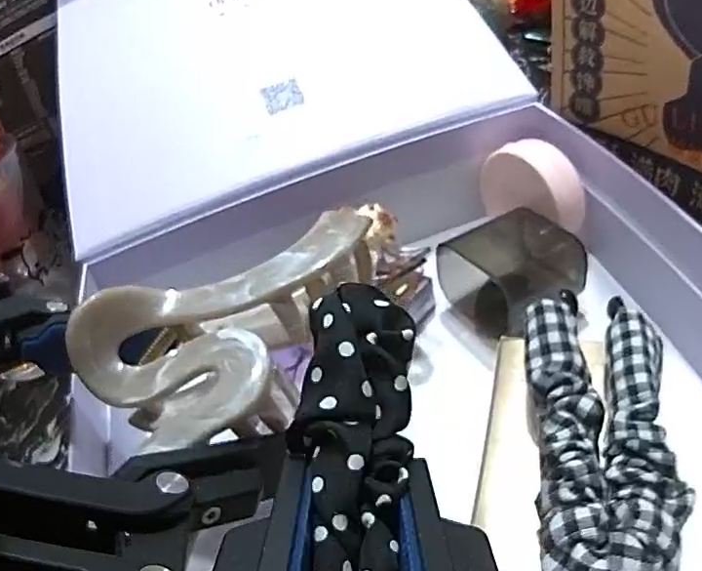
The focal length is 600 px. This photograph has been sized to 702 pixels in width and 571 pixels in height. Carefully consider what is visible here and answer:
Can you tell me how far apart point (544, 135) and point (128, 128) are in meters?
0.20

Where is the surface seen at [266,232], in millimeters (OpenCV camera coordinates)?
(-37, -23, 260)

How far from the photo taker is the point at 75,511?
0.322 feet

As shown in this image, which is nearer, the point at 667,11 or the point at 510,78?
the point at 667,11

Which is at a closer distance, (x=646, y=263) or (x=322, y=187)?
(x=646, y=263)

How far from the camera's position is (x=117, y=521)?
3.98 inches

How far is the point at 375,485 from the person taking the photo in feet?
0.34

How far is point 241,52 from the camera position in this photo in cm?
28.2

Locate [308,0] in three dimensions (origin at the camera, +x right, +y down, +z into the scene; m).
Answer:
(-0.023, -0.151, 0.294)

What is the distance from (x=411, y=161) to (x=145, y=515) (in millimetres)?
196

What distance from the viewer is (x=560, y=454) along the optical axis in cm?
12.6

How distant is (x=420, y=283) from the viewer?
0.792 ft

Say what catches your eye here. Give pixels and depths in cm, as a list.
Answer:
- grey clip (514, 265): 21.3 cm
- checked scrunchie (602, 431): 13.4 cm
- pink puff (538, 183): 23.3 cm
- polka-dot scrunchie (358, 431): 10.8 cm

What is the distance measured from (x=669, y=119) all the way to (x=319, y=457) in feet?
0.64

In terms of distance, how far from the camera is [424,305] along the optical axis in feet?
0.80

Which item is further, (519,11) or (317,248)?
(519,11)

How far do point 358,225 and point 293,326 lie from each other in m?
0.03

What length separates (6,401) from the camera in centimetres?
27.5
